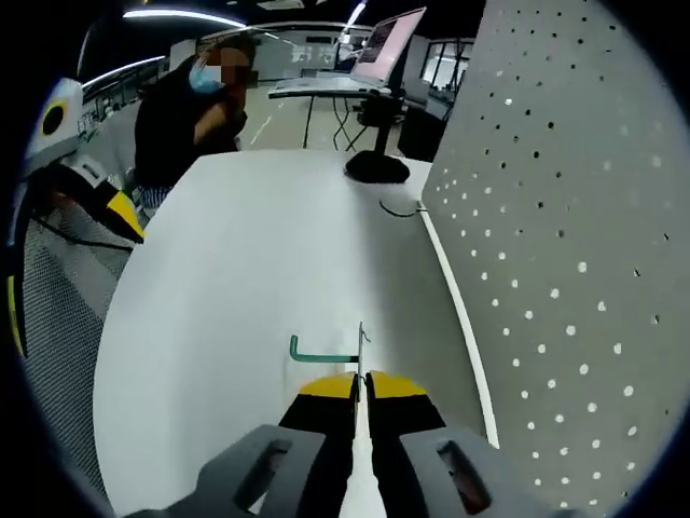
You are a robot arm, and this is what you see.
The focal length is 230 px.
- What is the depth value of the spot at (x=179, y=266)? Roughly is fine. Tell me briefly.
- Roughly 0.18 metres.
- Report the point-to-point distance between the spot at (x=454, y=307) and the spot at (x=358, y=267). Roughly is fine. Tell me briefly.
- It's about 0.10 metres.
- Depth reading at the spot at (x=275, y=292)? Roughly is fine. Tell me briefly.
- That's 0.19 metres.
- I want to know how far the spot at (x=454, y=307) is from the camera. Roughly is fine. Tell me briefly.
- Its depth is about 0.21 metres.
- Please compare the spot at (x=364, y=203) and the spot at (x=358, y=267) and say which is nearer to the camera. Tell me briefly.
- The spot at (x=358, y=267) is closer to the camera.
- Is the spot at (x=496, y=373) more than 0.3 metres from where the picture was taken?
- No
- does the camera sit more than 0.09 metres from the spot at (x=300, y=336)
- Yes
